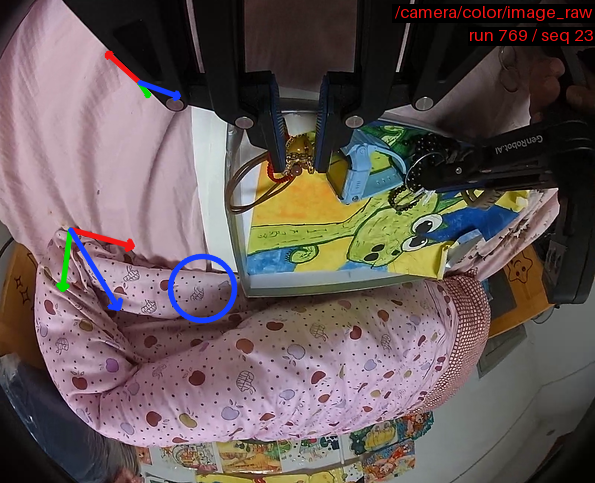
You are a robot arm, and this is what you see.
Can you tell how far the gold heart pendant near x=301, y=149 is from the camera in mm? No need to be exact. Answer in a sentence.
I'd say 142 millimetres.
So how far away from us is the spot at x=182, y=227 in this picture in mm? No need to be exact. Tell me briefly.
Roughly 212 millimetres from the viewpoint.
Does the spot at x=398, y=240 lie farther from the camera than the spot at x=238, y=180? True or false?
true
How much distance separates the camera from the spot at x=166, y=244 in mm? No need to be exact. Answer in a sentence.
I'd say 227 millimetres.
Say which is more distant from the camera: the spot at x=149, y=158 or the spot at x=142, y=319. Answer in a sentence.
I think the spot at x=142, y=319.
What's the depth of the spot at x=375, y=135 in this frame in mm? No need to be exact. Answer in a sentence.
The camera is 161 millimetres from the spot at x=375, y=135.
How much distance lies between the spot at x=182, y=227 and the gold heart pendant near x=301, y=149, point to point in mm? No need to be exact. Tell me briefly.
roughly 150 millimetres
